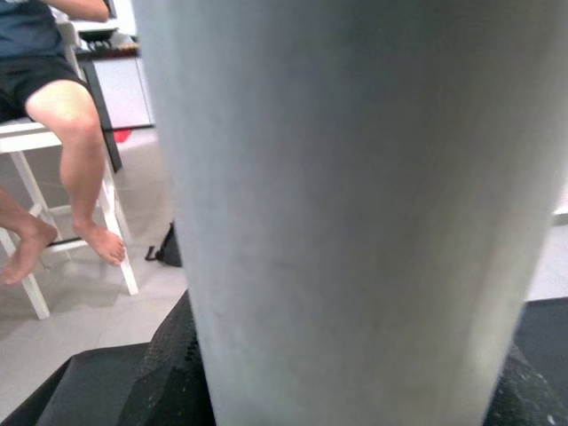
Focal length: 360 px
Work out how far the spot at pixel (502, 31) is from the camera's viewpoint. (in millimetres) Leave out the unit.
37

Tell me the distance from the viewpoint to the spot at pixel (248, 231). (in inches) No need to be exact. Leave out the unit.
2

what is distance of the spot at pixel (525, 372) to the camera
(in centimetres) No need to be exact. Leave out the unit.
6

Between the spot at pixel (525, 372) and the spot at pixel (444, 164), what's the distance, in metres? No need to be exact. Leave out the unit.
0.05

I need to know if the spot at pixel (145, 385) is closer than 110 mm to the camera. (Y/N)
Y.

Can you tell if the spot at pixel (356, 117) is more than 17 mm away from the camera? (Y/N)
Y.

